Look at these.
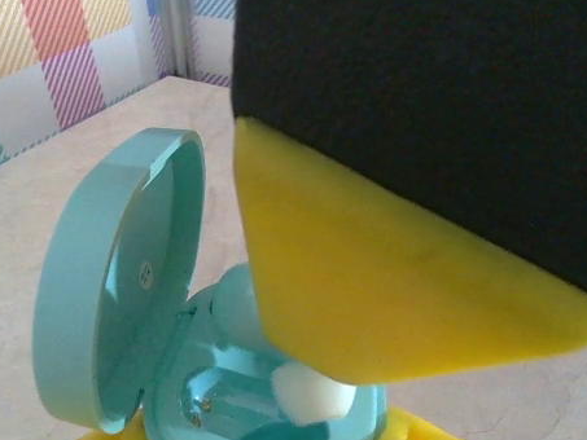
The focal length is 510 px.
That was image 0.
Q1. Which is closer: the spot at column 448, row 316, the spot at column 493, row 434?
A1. the spot at column 448, row 316

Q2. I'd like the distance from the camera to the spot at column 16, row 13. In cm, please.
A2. 57.4 cm

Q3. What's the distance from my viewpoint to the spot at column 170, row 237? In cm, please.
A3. 10.6 cm

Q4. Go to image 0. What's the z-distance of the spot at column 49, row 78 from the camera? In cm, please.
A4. 63.4 cm

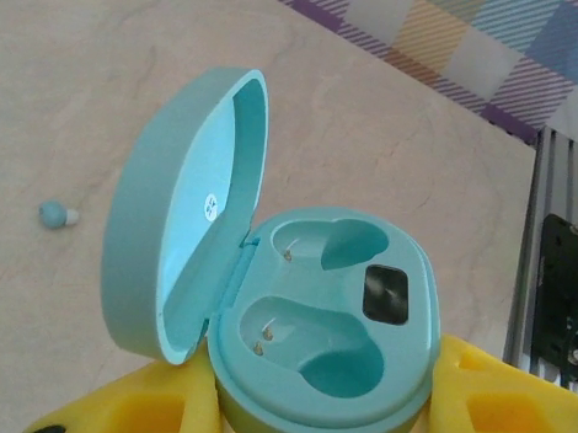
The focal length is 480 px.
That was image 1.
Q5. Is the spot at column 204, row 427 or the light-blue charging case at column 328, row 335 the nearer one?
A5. the spot at column 204, row 427

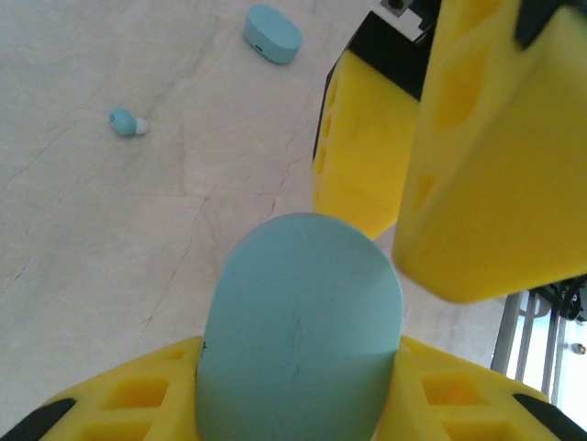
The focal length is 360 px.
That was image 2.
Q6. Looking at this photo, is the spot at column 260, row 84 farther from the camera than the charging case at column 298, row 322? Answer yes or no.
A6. yes

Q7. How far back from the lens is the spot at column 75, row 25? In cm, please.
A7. 29.3 cm

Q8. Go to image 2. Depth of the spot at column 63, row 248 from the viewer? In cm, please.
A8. 22.8 cm

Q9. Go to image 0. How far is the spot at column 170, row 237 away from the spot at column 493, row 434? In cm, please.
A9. 28.2 cm

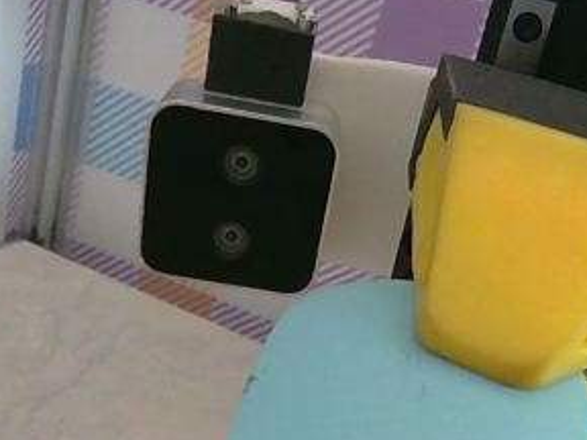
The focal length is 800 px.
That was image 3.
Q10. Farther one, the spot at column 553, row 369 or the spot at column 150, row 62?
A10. the spot at column 150, row 62

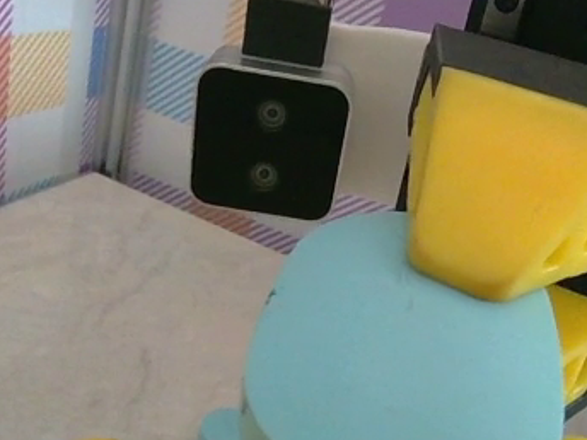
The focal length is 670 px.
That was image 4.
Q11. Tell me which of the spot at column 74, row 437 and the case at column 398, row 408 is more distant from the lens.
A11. the spot at column 74, row 437

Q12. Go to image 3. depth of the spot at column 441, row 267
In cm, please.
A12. 9.4 cm

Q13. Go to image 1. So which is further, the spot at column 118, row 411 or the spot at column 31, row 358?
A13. the spot at column 31, row 358

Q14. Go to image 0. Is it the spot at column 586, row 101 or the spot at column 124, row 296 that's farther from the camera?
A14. the spot at column 124, row 296

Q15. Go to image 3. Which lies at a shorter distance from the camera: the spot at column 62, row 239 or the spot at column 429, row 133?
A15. the spot at column 429, row 133

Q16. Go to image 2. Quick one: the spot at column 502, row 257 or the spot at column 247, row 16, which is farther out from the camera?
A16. the spot at column 247, row 16

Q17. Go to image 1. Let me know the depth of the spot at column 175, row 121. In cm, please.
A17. 7.1 cm

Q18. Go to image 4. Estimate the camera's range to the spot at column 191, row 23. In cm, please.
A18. 80.2 cm

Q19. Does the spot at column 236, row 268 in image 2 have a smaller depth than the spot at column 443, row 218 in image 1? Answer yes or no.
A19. yes

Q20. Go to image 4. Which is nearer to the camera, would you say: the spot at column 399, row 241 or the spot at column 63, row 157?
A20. the spot at column 399, row 241

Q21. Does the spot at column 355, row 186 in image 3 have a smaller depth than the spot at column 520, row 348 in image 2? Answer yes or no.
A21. yes

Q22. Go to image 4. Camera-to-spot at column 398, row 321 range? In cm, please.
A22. 8.6 cm

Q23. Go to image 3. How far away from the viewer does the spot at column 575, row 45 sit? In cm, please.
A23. 15.8 cm

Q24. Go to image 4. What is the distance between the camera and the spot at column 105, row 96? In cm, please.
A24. 84.1 cm

